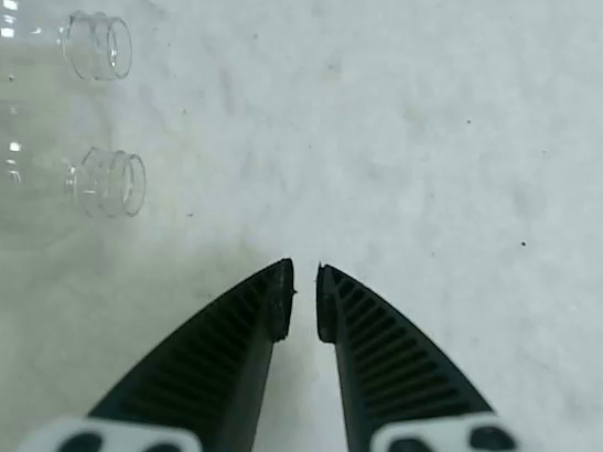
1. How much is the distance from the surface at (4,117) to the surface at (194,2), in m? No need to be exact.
0.08 meters
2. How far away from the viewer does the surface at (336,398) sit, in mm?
145 millimeters
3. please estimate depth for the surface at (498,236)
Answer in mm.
155 millimeters
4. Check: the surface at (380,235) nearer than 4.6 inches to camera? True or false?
false
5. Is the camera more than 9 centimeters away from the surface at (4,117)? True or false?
true
